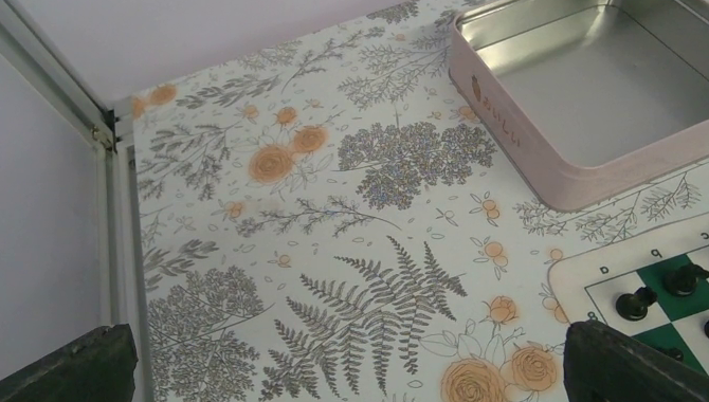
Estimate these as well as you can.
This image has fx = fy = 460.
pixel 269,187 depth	38.7 centimetres
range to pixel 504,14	40.6 centimetres
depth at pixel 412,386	29.7 centimetres
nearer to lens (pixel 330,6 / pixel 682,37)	pixel 682,37
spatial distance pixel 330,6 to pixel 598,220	33.5 centimetres
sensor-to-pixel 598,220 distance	33.8 centimetres
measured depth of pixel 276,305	33.4 centimetres
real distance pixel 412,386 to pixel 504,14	32.0 centimetres
